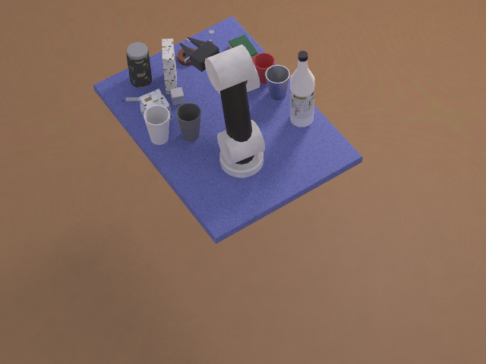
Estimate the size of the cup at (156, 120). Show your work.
Actual size ~ 12.3 cm
Edges: (156, 105), (156, 144)
Size in pixels = 144 - 105 = 39 px
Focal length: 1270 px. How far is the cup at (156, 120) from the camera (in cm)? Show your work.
Distance from the camera = focal length * actual size / size in pixels = 1270 * 12.3 / 39 = 400.5 cm
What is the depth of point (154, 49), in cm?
528.8
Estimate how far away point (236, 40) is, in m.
4.236
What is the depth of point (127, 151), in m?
4.970
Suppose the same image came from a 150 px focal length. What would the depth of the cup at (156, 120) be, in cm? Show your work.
Distance from the camera = focal length * actual size / size in pixels = 150 * 12.3 / 39 = 47.3 cm
